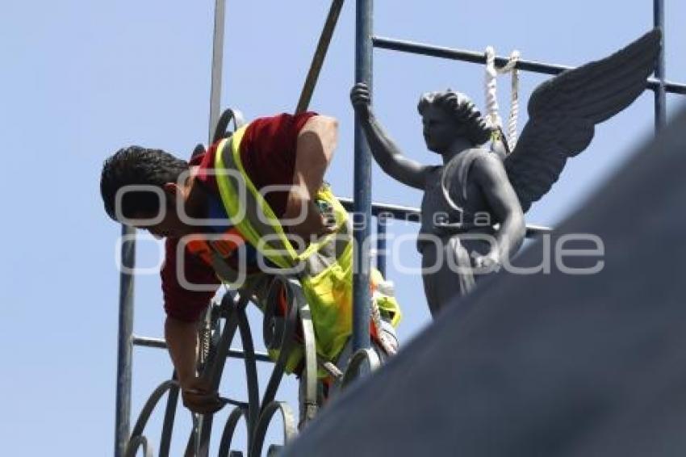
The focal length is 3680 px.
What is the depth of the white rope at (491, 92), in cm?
1054.7
